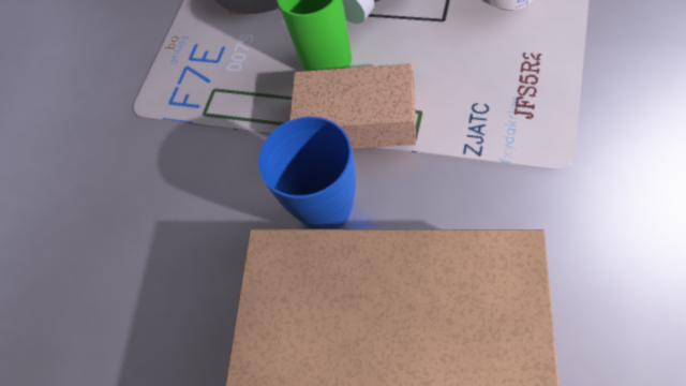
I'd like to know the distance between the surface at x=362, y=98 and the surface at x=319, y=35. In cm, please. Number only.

5

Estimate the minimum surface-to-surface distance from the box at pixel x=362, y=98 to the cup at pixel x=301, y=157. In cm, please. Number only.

2

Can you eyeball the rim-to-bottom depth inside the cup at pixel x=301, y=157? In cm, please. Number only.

7

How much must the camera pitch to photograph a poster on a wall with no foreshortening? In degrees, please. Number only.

60

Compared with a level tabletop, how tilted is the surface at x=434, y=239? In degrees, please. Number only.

0

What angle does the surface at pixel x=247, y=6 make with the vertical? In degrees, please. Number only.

0

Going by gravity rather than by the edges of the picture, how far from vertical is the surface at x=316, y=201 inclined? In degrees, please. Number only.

1

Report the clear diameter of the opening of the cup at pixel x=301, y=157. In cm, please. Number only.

5

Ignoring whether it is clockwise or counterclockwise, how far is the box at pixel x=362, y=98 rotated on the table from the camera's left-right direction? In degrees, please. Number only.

2

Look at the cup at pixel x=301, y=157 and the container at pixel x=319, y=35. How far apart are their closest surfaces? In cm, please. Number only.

8

